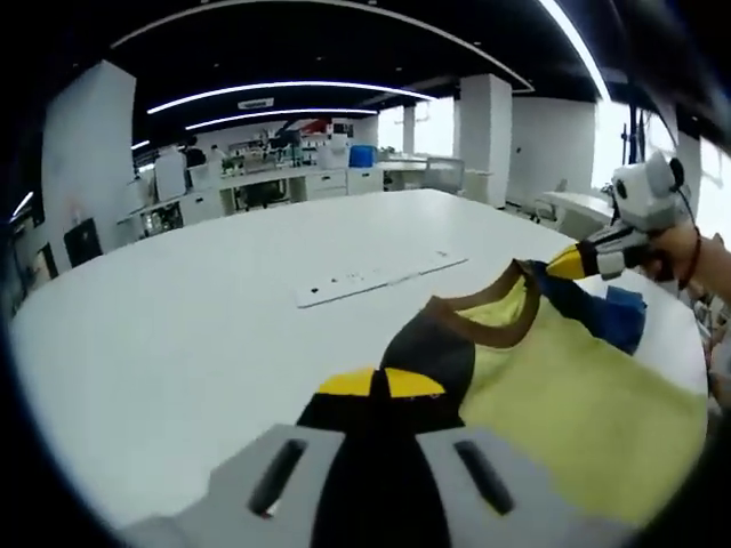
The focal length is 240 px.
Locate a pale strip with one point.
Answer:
(383,277)

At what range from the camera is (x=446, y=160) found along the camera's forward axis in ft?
7.829

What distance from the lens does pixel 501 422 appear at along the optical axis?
0.135m

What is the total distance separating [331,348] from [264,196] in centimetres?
301.5

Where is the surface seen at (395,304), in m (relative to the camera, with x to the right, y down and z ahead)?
(0.024, 0.043, 0.297)

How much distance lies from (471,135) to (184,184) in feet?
13.973

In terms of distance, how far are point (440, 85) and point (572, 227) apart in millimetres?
3937

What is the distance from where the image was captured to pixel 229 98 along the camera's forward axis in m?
3.373

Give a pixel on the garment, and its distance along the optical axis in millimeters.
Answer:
[548,377], 163 millimeters

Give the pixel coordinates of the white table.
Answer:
(171, 331)

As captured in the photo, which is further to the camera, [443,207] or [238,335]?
[443,207]

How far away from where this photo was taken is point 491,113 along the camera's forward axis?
3.061m

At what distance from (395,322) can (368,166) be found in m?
2.386

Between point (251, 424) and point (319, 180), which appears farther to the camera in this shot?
point (319, 180)

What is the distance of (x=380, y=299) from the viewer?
305 millimetres

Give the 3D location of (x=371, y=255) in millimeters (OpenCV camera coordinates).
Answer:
(-8, -26, 424)

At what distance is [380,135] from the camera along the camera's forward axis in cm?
592.6

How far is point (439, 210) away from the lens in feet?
2.369

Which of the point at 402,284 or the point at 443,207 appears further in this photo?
the point at 443,207

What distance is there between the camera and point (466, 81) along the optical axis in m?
3.147
